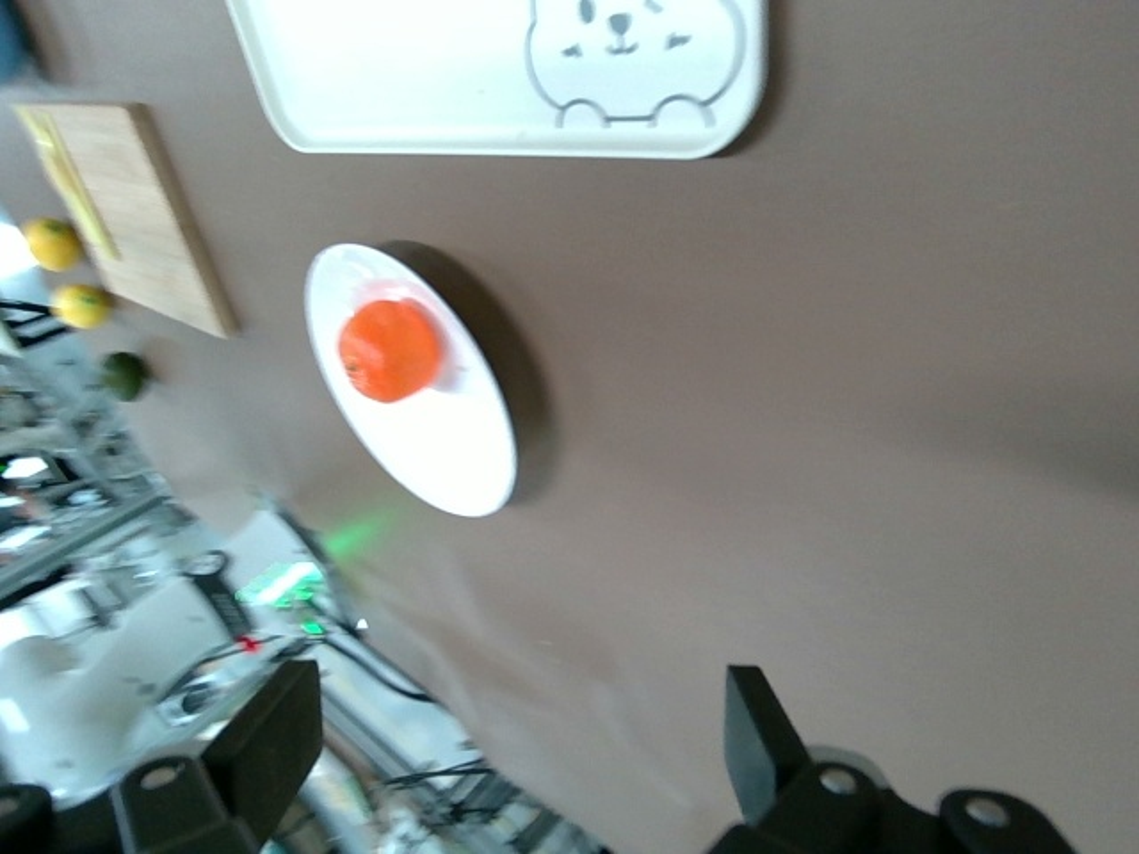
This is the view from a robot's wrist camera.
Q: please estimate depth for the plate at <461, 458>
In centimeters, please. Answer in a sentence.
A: Along the camera's viewing axis, the plate at <461, 458> is 55 cm out.
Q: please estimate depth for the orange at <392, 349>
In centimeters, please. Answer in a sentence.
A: Along the camera's viewing axis, the orange at <392, 349> is 47 cm out.
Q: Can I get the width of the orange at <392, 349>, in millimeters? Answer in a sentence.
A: Measured across, the orange at <392, 349> comes to 72 mm.
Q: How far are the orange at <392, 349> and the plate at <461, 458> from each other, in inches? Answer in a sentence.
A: The actual distance between the orange at <392, 349> and the plate at <461, 458> is close to 5 in.
